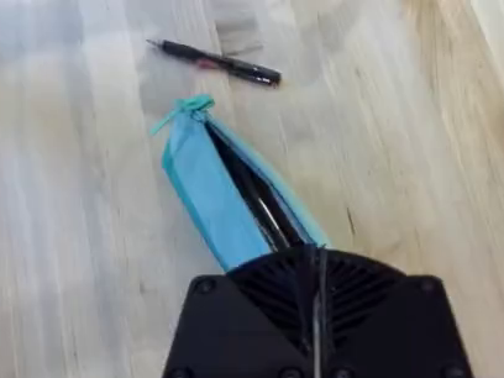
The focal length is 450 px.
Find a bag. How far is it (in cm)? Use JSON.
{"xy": [227, 185], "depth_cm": 36.9}
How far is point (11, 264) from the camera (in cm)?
40.4
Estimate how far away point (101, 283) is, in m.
0.413
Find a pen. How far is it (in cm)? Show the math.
Location: (216, 62)
Edge pixels: (149, 42), (280, 81)
Apparent size = sqrt((280 - 149)^2 + (81 - 42)^2) = 137 px
Actual size: about 14.6 cm
Distance from the camera = focal length * actual size / apparent size = 450 * 14.6 / 137 = 48.0 cm
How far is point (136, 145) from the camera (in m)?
0.452
